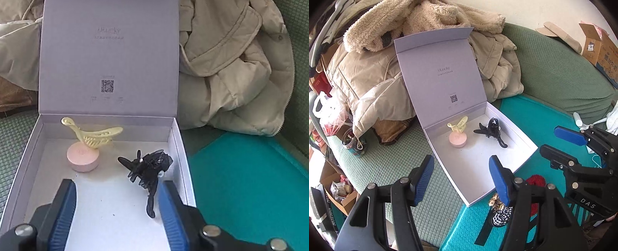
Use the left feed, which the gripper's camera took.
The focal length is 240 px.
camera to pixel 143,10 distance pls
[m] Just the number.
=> 0.351
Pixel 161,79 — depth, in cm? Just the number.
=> 37.0
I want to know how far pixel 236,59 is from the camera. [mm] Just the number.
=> 424
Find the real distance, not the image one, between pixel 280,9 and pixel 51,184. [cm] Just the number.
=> 54.6
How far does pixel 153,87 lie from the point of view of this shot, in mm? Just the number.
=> 370
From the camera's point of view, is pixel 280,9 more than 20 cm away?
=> Yes.
